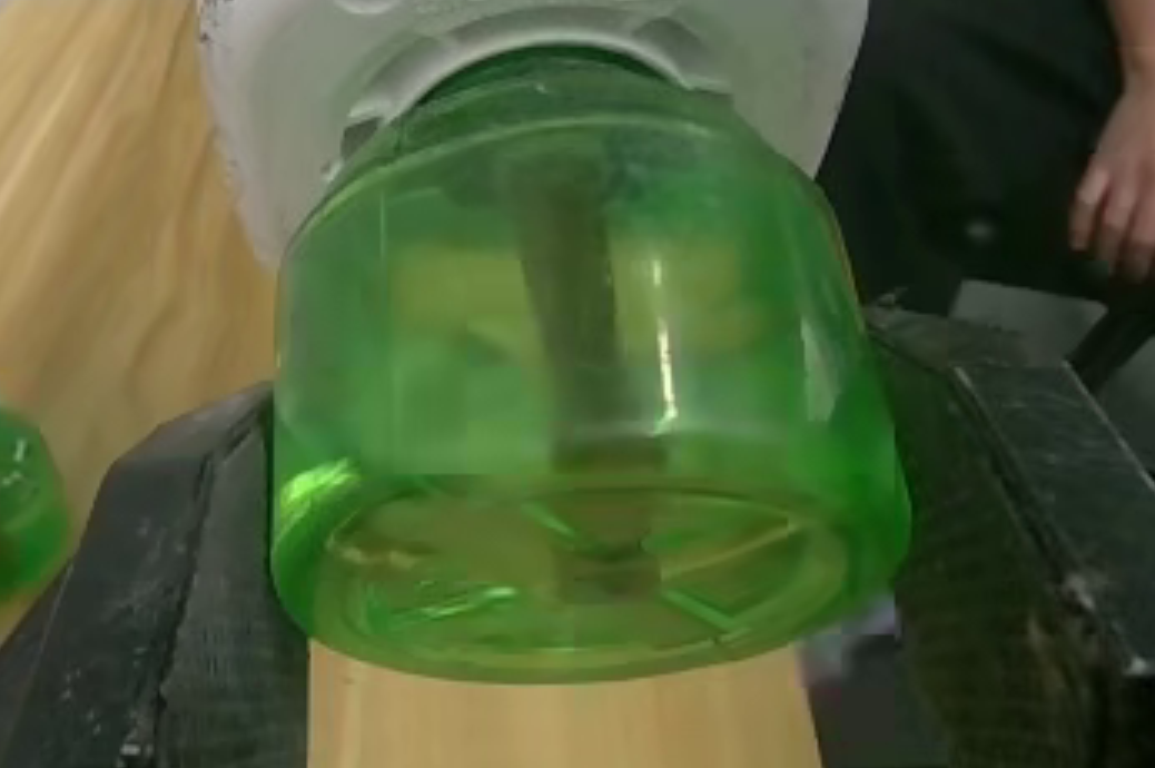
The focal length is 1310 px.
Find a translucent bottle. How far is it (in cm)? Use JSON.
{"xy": [589, 449], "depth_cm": 7.7}
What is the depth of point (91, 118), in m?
0.478
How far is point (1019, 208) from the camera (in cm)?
88.5
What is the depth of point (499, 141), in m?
0.088
